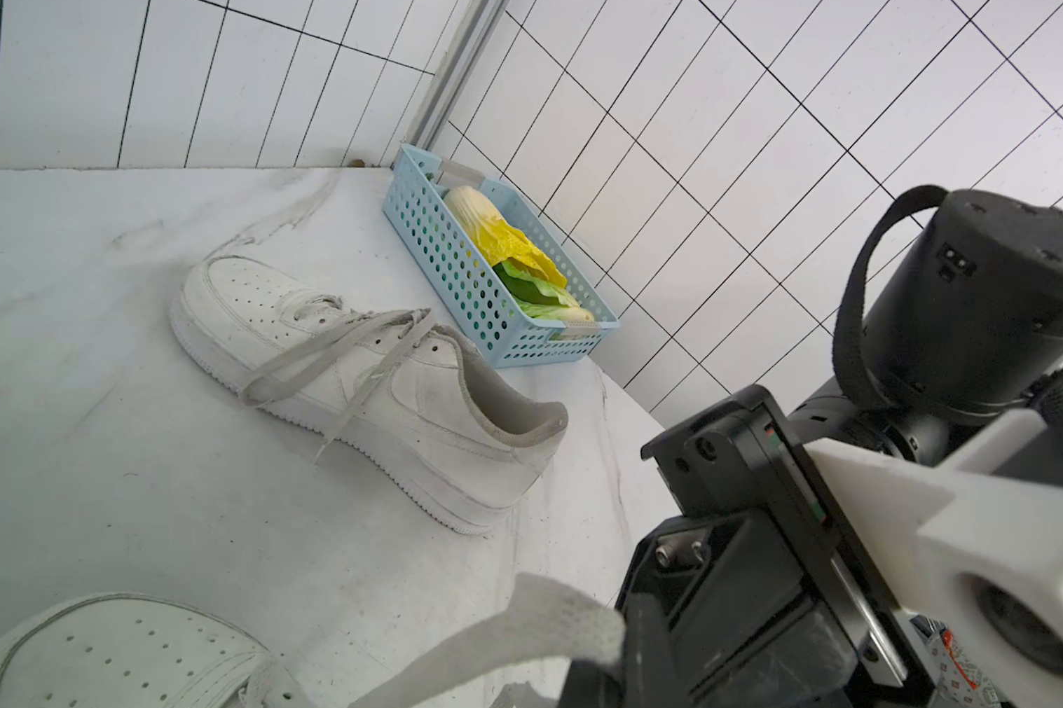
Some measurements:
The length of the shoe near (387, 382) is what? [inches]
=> 10.4 inches.
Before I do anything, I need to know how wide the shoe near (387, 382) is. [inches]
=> 3.9 inches.
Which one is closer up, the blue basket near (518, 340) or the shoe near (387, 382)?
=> The shoe.
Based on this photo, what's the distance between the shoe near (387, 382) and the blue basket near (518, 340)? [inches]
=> 7.9 inches.
